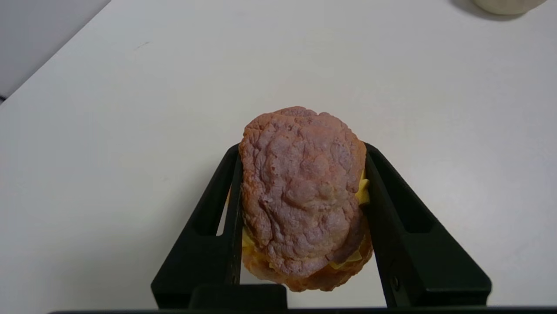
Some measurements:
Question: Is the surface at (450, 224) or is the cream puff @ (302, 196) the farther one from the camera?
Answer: the surface at (450, 224)

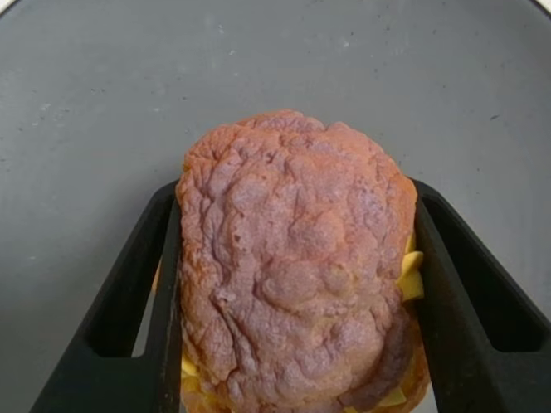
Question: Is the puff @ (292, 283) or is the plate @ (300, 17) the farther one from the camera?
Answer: the plate

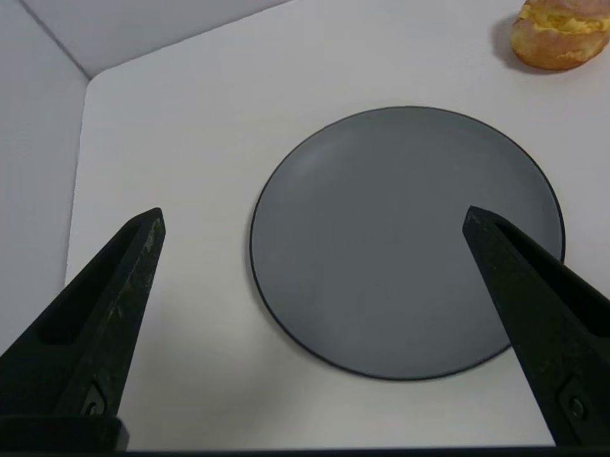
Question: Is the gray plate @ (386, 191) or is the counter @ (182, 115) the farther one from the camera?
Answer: the counter

